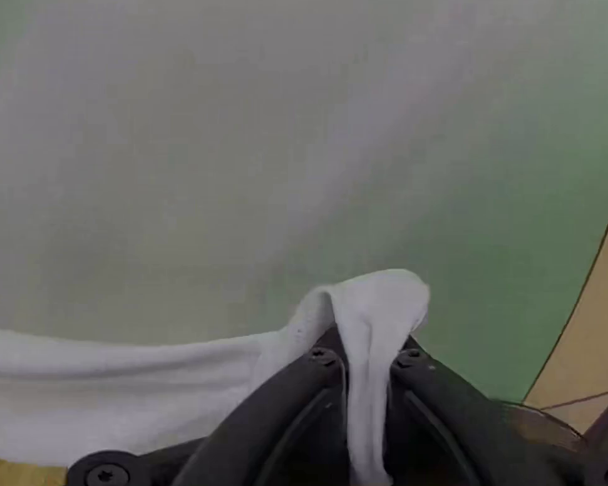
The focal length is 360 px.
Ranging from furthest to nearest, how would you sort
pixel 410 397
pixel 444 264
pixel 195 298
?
pixel 195 298
pixel 444 264
pixel 410 397

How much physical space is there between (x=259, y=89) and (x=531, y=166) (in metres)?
0.301

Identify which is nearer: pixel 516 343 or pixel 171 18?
pixel 171 18

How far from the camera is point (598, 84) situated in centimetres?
27.1

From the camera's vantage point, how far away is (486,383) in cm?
47.8

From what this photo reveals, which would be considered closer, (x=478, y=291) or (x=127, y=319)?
(x=478, y=291)

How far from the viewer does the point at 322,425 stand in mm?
79

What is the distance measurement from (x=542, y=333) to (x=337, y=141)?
0.404 meters

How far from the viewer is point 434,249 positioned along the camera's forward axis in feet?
1.247

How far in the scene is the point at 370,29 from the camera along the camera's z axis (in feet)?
0.930

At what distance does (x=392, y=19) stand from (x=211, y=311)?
1.282 ft

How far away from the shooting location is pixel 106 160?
364 mm

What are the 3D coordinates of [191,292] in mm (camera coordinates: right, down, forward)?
(-140, 63, 432)

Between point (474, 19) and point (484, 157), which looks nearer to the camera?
point (474, 19)

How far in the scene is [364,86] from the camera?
0.309 metres

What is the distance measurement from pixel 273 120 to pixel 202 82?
3.23 inches

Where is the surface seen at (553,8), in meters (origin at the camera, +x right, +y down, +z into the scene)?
(0.251, -0.237, 0.244)

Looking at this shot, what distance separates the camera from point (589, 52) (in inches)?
10.13

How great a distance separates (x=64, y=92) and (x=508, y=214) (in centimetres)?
53.2

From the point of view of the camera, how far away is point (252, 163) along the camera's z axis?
35.3cm

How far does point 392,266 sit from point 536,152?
0.680ft

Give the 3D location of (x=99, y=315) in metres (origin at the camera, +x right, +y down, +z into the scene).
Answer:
(-0.301, 0.114, 0.471)

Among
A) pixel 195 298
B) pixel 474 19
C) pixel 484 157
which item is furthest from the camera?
pixel 195 298
